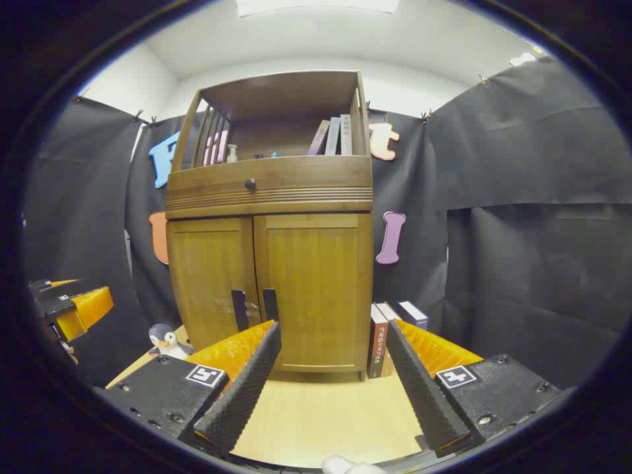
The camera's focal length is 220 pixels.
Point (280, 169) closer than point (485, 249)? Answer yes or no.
Yes.
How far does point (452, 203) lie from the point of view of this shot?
809 mm.
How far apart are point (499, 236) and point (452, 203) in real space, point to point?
334 mm.
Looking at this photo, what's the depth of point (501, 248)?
511 mm.
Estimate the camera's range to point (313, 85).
530 mm.
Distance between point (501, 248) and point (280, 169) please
748 mm.
